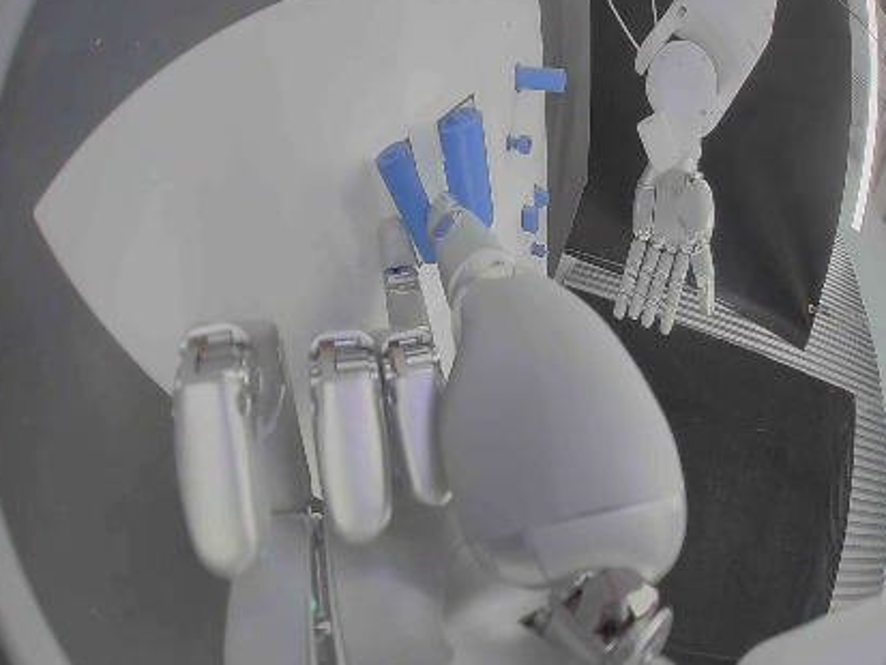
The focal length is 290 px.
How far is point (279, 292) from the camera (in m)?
0.10
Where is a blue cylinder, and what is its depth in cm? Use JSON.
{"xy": [462, 140], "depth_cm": 14.8}
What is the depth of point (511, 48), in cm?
22.5
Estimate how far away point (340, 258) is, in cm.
12.7
